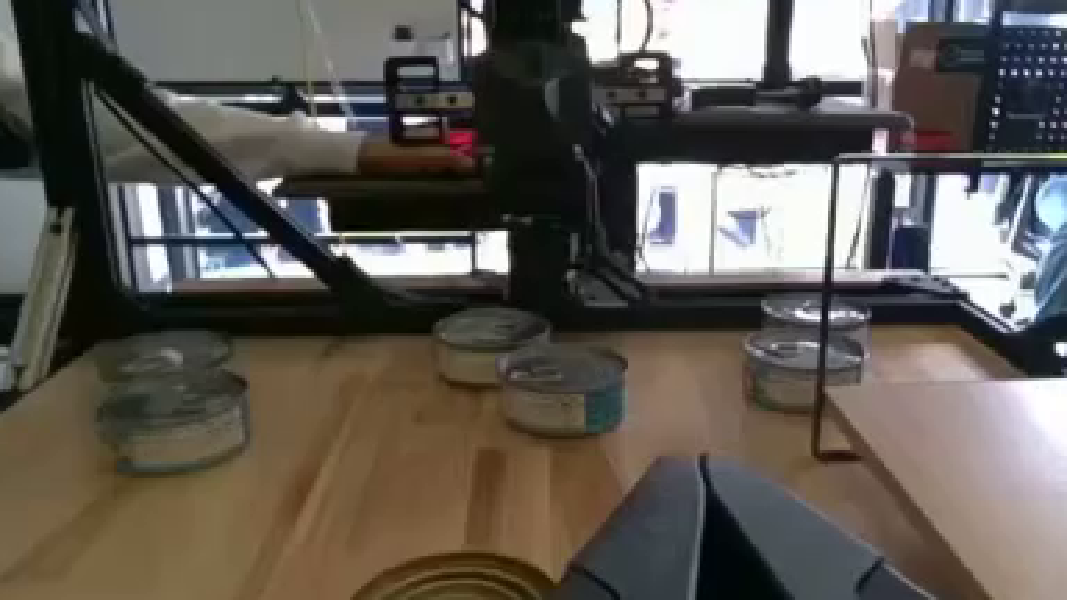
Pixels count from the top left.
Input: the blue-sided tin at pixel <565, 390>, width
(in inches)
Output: 3.1
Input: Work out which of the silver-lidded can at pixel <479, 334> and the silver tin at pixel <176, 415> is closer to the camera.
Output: silver tin
